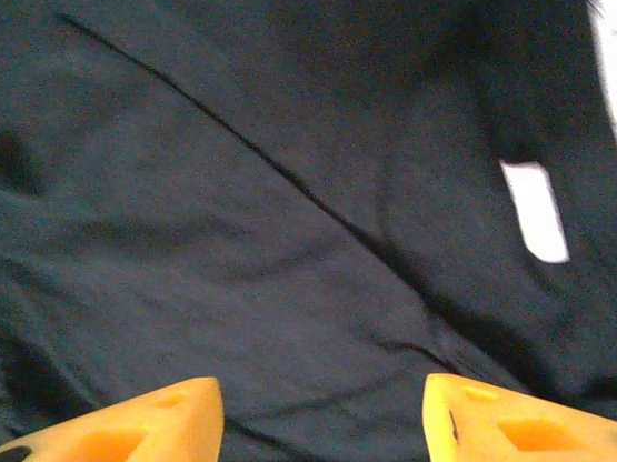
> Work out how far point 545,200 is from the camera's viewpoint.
About 15.1 cm
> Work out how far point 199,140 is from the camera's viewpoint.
About 19.0 cm
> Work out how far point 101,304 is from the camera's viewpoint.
About 22.7 cm
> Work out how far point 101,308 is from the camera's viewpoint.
About 22.8 cm
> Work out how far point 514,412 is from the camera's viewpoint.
About 7.1 cm
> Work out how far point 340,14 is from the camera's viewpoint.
About 16.1 cm
